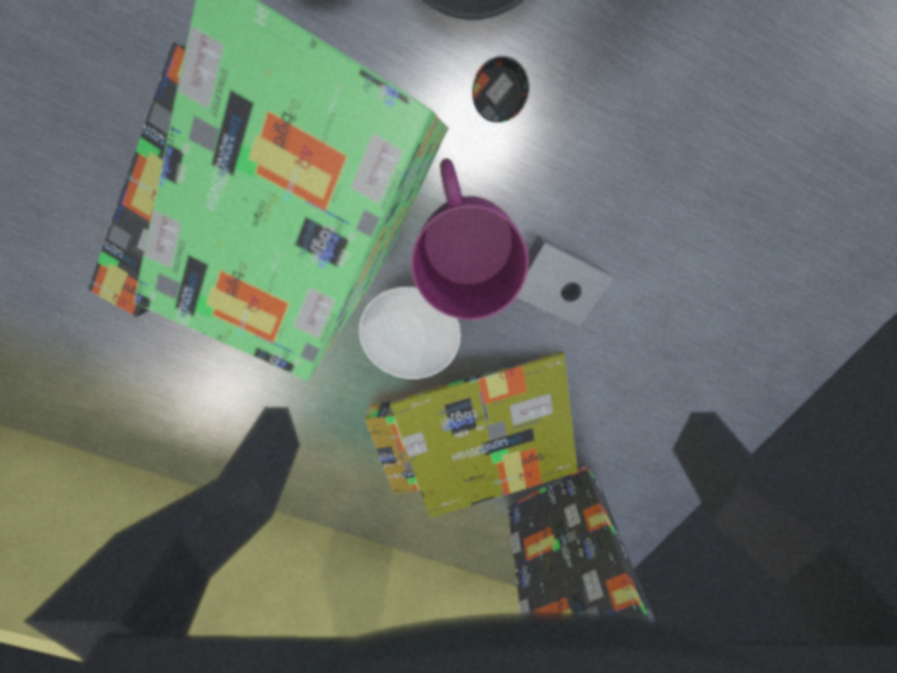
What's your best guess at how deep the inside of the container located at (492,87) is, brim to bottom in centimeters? about 2.3 cm
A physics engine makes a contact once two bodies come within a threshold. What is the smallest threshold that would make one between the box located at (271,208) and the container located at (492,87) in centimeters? about 2.0 cm
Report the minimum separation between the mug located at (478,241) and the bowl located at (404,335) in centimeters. about 0.8 cm
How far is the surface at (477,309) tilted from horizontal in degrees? about 89°
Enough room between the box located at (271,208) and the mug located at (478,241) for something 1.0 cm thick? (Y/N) N
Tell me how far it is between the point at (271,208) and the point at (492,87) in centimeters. about 21.0 cm
